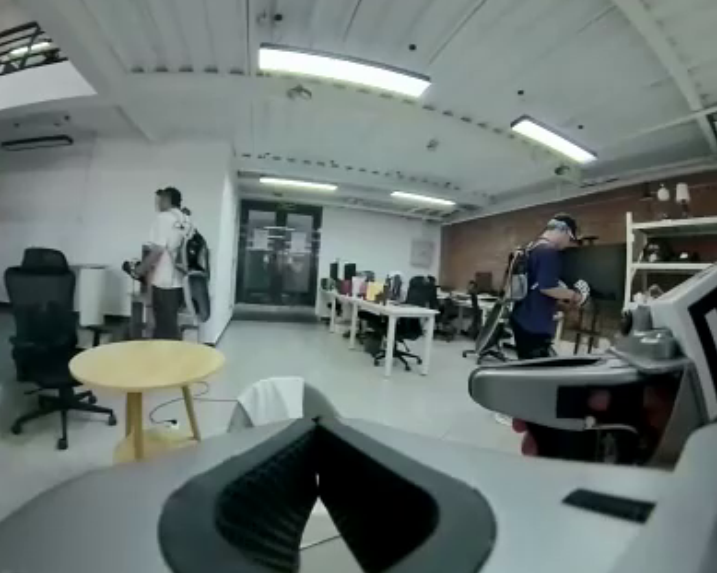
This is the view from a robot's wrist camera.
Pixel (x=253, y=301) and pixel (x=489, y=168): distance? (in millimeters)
4729 mm
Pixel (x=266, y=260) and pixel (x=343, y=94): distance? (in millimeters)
3647 mm
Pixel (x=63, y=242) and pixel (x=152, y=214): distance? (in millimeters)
1320 mm
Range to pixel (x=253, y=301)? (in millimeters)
5199 mm
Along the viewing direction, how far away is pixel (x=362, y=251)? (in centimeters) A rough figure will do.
561 cm
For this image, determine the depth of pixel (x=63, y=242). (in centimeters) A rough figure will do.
235 cm
